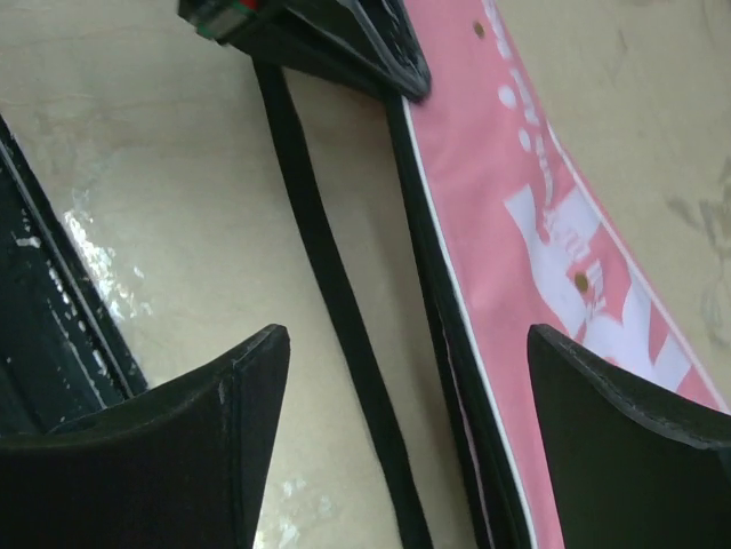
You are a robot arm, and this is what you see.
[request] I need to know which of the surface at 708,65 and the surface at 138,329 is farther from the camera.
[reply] surface at 708,65
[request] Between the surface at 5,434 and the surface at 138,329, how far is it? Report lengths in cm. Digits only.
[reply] 8.1
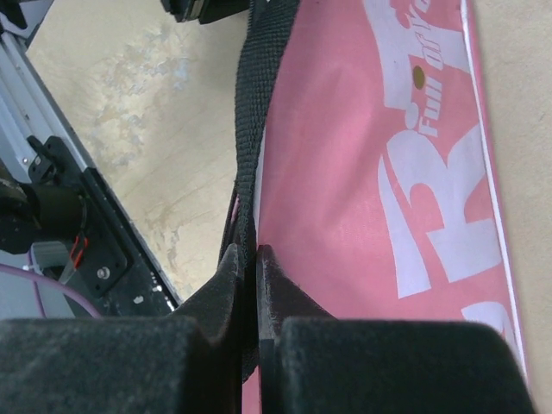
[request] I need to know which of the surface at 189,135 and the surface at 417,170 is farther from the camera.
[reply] surface at 189,135
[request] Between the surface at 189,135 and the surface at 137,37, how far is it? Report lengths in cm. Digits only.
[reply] 13.3
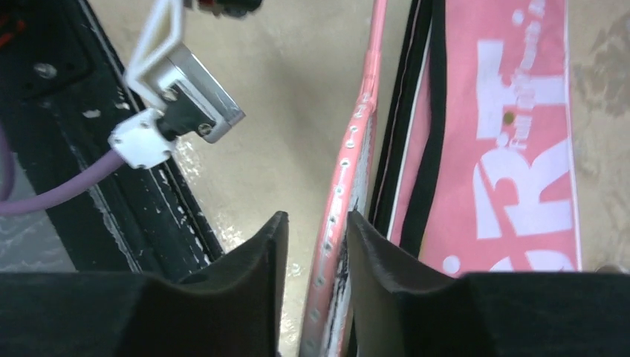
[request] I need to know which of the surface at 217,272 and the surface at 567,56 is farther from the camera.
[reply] surface at 567,56
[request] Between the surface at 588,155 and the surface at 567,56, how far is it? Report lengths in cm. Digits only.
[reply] 10.0
